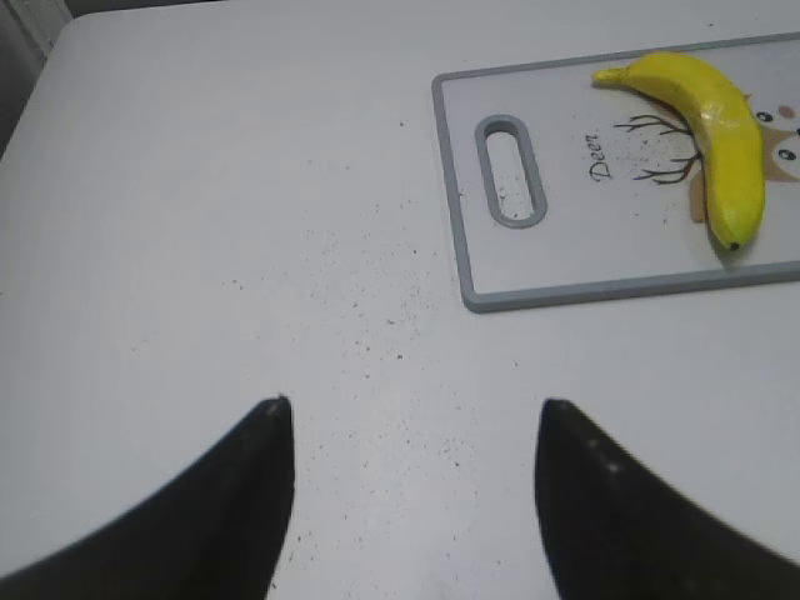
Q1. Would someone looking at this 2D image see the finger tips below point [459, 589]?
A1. no

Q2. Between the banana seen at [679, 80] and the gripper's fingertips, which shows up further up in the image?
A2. the banana seen at [679, 80]

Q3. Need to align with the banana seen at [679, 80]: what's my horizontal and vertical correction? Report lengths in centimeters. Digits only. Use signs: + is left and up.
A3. [-19.3, +5.2]

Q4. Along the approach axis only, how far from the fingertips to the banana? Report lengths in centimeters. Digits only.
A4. 36.6

